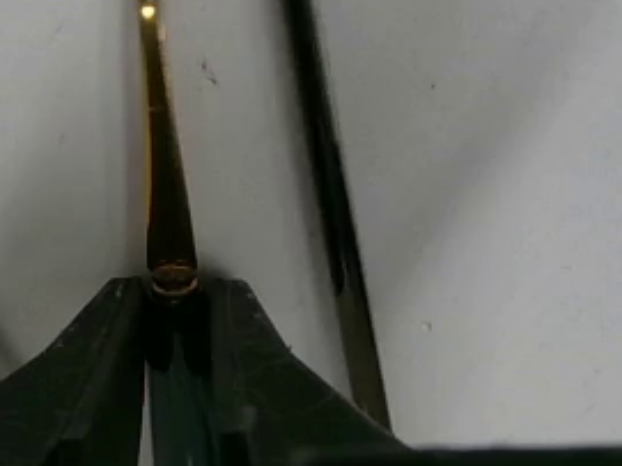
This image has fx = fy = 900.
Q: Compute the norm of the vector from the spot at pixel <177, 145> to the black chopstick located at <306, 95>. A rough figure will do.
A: Close to 2 centimetres.
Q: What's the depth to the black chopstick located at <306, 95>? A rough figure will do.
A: That's 13 centimetres.
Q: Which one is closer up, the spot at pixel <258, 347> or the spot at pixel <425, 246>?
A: That would be the spot at pixel <258, 347>.
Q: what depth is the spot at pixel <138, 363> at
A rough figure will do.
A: It's roughly 13 centimetres from the lens.
